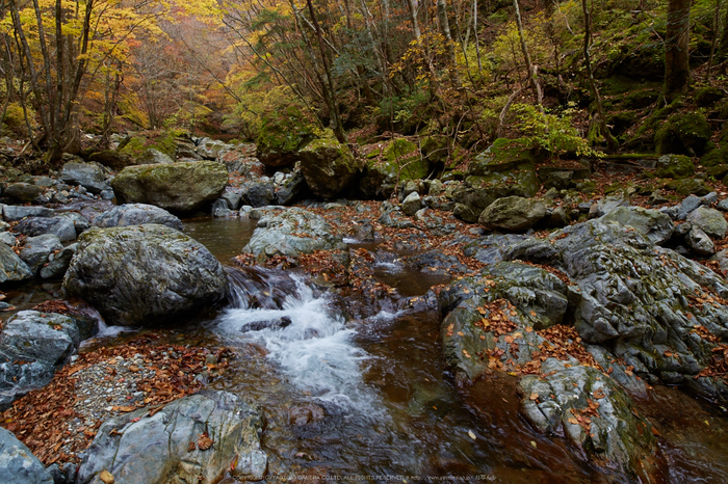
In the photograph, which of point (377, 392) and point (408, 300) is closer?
point (377, 392)

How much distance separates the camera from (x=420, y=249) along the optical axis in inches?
367

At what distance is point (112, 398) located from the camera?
11.7 ft

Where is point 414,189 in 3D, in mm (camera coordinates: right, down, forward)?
(1875, -1952, 12242)

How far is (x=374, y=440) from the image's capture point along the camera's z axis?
3.57m

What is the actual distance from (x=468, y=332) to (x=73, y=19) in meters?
18.1

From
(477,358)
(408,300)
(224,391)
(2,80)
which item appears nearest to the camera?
(224,391)

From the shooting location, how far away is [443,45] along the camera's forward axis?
12.1 metres

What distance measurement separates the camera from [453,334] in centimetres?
484

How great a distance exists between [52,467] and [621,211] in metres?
9.26

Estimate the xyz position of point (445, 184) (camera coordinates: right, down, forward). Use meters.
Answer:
(2.95, -2.08, 11.88)

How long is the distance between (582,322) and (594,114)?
28.9ft

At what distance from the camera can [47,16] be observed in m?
13.4

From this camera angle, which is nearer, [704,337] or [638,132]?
[704,337]

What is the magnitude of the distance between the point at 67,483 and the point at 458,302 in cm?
496

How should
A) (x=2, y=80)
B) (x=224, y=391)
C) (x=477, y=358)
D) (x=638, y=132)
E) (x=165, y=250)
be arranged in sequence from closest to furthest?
(x=224, y=391) → (x=477, y=358) → (x=165, y=250) → (x=638, y=132) → (x=2, y=80)

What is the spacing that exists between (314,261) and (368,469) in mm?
5156

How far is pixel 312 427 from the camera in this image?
12.1ft

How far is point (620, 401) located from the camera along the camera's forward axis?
3.63 meters

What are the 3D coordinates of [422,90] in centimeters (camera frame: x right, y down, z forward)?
(281, -722, 1573)

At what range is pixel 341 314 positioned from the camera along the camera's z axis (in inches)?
246

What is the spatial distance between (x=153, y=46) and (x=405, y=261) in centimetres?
2731

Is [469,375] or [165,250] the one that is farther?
[165,250]
